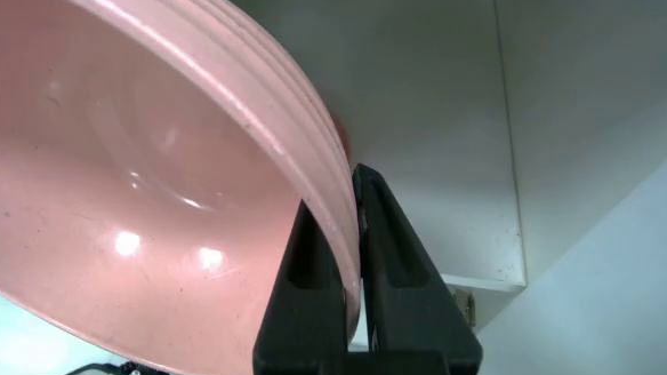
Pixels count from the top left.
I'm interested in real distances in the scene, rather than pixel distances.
The spot at pixel x=537, y=262 to the spot at pixel x=626, y=208, how far? Roughly is fine. Spell it out. four inches
The spot at pixel x=468, y=165 to the spot at pixel x=362, y=158, how far? Roughly is fine. Spell it out. three inches
The spot at pixel x=169, y=153 to the spot at pixel x=225, y=184, how far? Roughly is fine. Spell it out. one inch
The spot at pixel x=537, y=262 and the spot at pixel x=177, y=288: which is further from the camera? the spot at pixel x=537, y=262
Give me the depth of the spot at pixel x=468, y=165. Roughly is fine. Spell it out. twelve inches
